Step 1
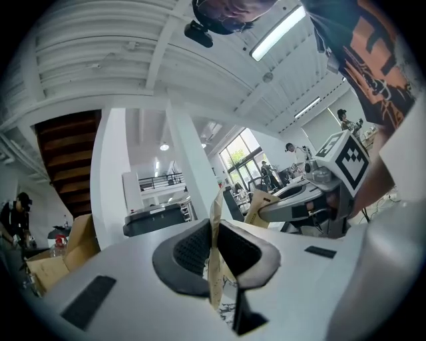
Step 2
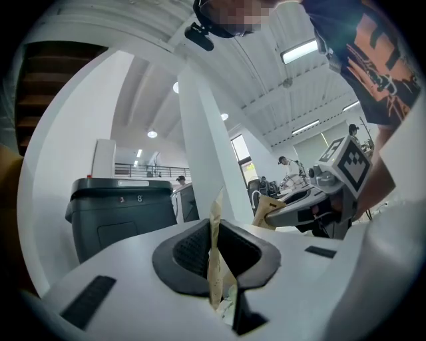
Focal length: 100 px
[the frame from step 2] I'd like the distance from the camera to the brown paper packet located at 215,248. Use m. 0.10 metres
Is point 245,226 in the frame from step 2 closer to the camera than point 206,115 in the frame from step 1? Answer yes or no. Yes
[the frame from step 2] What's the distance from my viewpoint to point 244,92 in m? 1.63 metres
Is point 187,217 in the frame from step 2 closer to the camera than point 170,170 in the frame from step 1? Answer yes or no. Yes
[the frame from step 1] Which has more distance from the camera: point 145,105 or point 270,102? Point 270,102
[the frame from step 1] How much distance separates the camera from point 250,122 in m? 2.51 metres
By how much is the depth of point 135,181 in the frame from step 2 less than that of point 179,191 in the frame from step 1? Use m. 4.93 metres
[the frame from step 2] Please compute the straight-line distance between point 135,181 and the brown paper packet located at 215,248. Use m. 0.40 metres
